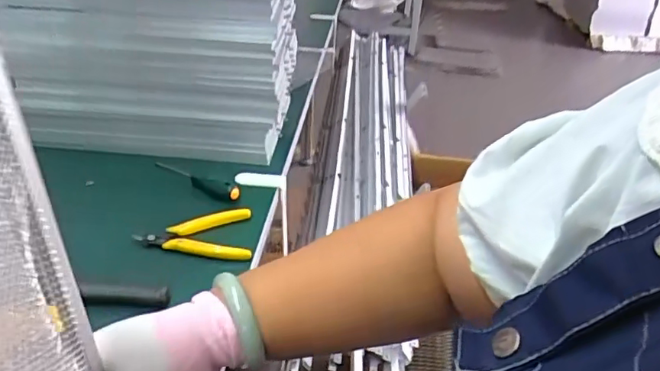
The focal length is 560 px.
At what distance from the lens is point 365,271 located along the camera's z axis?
0.396 meters

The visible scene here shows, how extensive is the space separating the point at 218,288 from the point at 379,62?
1.043 metres

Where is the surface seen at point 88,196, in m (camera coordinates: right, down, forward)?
(-0.275, 0.013, 0.632)

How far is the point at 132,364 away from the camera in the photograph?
0.353 m

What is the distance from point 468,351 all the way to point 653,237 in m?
0.091

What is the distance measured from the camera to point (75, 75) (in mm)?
674

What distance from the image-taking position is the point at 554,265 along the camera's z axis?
0.267 meters

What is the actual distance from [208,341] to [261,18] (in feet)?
1.296

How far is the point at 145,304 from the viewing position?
51.4cm

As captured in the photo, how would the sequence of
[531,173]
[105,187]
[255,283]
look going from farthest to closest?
[105,187]
[255,283]
[531,173]

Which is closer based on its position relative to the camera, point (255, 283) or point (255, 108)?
point (255, 283)

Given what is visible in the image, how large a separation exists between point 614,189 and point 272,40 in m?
0.467

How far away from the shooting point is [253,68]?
2.150ft

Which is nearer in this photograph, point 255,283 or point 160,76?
point 255,283

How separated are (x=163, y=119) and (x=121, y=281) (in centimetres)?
22.9

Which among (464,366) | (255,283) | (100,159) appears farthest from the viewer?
(100,159)

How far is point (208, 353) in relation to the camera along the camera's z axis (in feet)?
1.216

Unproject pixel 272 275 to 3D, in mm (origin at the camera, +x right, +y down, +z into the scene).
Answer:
(-41, 64, 397)

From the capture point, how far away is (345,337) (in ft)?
1.329

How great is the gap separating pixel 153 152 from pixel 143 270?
0.217 m

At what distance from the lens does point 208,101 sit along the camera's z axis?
2.233ft

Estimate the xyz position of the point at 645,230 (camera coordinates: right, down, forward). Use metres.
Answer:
(0.124, 0.018, 0.218)
